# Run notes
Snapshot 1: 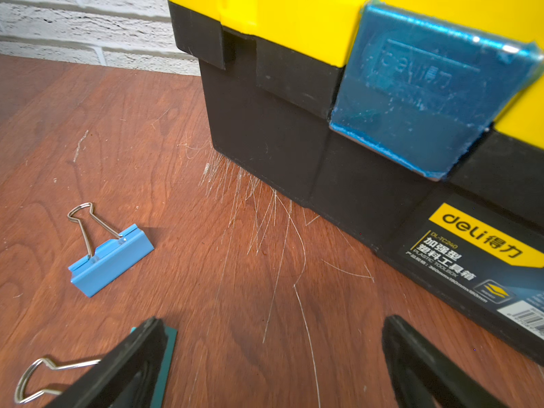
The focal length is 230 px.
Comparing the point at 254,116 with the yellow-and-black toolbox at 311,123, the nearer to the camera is the yellow-and-black toolbox at 311,123.
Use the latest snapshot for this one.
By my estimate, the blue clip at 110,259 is 16.5 cm from the camera.
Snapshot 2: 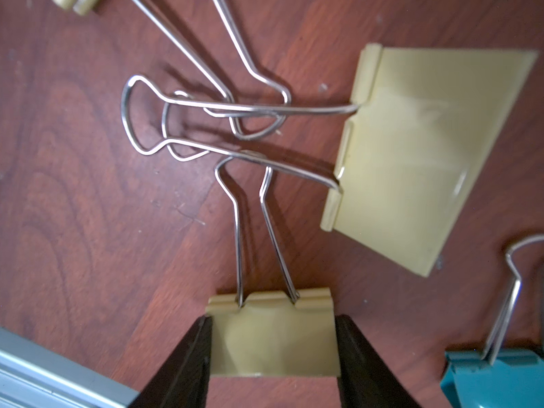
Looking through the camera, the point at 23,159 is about 8.3 cm away.
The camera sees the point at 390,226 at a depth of 6.5 cm.
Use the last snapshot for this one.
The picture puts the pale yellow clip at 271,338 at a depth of 8.7 cm.
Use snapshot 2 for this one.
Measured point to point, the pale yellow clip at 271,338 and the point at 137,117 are 8.6 cm apart.
